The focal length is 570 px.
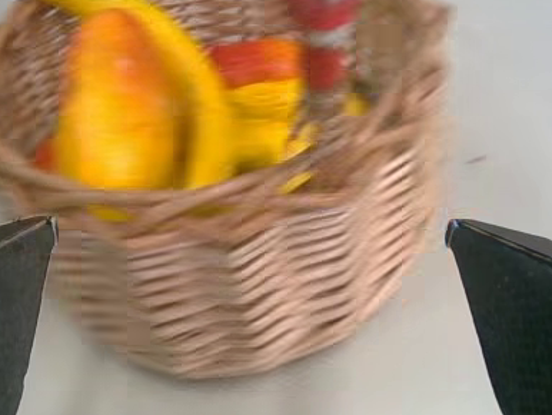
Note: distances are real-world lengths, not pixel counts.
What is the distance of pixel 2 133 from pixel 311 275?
0.134m

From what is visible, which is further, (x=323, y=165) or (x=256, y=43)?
(x=256, y=43)

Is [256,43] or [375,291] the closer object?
[375,291]

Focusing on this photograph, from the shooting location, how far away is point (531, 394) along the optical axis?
83 mm

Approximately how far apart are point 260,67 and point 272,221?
0.149m

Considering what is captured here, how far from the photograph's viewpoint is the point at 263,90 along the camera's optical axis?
0.273m

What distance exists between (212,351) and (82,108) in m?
0.097

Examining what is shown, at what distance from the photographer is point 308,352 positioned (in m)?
0.213

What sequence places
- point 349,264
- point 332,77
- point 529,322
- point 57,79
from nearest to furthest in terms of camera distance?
point 529,322, point 332,77, point 349,264, point 57,79

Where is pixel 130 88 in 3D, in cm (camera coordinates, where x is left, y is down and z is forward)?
(5.4, -4.4, 20.4)

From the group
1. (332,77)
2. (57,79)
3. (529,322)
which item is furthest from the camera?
(57,79)

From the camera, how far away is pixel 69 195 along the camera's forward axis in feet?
0.526

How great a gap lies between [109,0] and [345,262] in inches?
5.96

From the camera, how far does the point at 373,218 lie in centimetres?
18.1

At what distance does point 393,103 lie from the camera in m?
0.178

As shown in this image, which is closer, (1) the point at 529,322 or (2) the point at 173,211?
(1) the point at 529,322

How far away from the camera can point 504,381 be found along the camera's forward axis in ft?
0.297

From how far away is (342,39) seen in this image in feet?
0.449

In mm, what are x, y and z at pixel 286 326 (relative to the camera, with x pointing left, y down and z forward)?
(-3, 40, 194)

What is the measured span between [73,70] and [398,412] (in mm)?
173

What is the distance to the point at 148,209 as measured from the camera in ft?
0.504

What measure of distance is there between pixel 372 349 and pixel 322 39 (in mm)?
136

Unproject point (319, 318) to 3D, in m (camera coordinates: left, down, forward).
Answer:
(-0.015, 0.038, 0.200)
